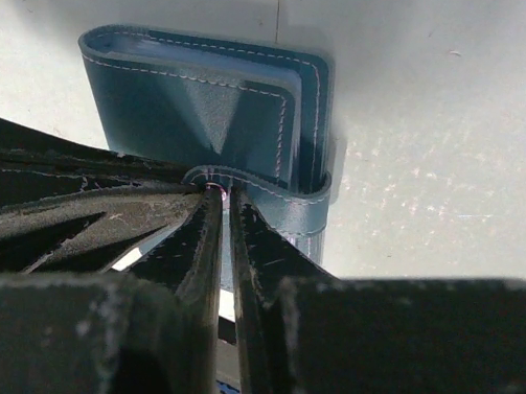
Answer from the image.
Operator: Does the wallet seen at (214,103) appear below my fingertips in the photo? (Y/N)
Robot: N
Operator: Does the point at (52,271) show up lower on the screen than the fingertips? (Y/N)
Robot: Y
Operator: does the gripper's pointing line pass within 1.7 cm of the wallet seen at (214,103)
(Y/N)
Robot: N
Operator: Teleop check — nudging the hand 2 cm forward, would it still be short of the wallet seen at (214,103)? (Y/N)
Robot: N
